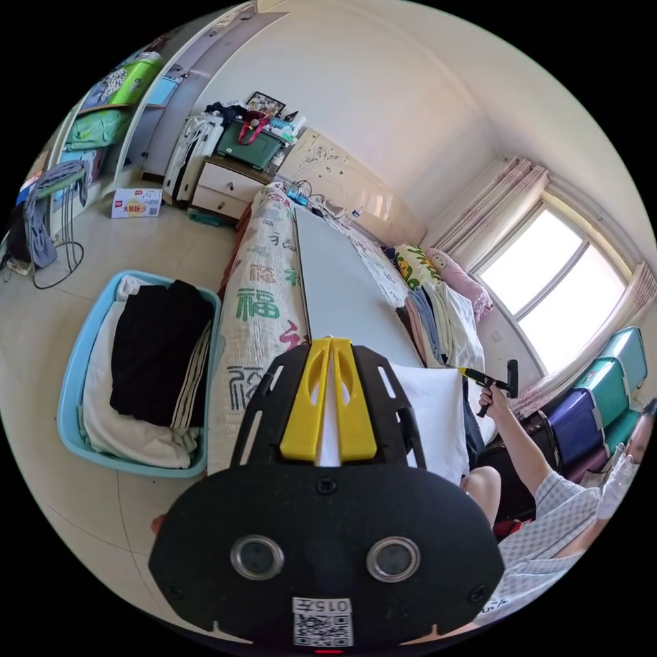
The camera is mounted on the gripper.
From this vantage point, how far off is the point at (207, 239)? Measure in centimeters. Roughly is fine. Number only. 131
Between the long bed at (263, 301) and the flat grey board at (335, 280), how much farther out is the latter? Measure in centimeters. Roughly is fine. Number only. 30
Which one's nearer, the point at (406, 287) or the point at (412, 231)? point at (406, 287)
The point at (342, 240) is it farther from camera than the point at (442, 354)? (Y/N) Y
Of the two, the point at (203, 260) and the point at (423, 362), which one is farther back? point at (203, 260)
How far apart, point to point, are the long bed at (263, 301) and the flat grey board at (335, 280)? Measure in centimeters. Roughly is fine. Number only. 38
